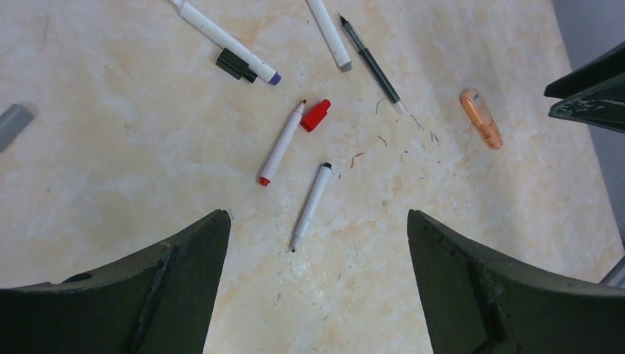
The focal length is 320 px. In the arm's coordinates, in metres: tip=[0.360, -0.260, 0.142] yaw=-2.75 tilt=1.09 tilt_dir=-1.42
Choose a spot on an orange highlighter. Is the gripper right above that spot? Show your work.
Orange highlighter: at (472, 101)
Going straight down, the gripper lands at: (254, 223)
Error right in the image ≈ 0.257 m
Error up in the image ≈ 0.147 m
Image right, in the arm's axes = (cos(yaw), sin(yaw)) = (cos(-2.75), sin(-2.75)) = (-0.924, -0.382)
Image up, in the arm's axes = (-sin(yaw), cos(yaw)) = (0.382, -0.924)
Move = error right * image right + error up * image up = 0.257 * (-0.924, -0.382) + 0.147 * (0.382, -0.924) = (-0.181, -0.234) m
Target = tip + move = (0.360, -0.260) + (-0.181, -0.234) = (0.179, -0.494) m
Distance to move = sqrt((-0.181)^2 + (-0.234)^2) = 0.296 m
Lined up (within 0.02 m)? 0.296 >= 0.02, so no
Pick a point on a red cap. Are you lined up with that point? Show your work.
Red cap: at (315, 116)
Going straight down, the gripper lands at: (254, 223)
Error right in the image ≈ 0.049 m
Error up in the image ≈ 0.095 m
Image right, in the arm's axes = (cos(yaw), sin(yaw)) = (cos(-2.75), sin(-2.75)) = (-0.924, -0.382)
Image up, in the arm's axes = (-sin(yaw), cos(yaw)) = (0.382, -0.924)
Move = error right * image right + error up * image up = 0.049 * (-0.924, -0.382) + 0.095 * (0.382, -0.924) = (-0.009, -0.106) m
Target = tip + move = (0.360, -0.260) + (-0.009, -0.106) = (0.351, -0.366) m
Distance to move = sqrt((-0.009)^2 + (-0.106)^2) = 0.106 m
Lined up (within 0.02 m)? 0.106 >= 0.02, so no
